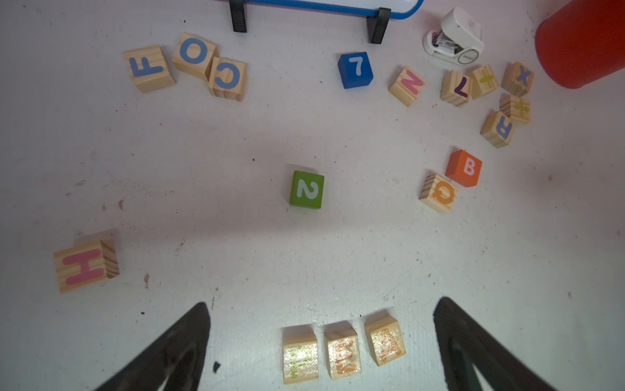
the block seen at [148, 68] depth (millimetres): 190
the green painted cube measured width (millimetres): 29
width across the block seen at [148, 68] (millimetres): 31
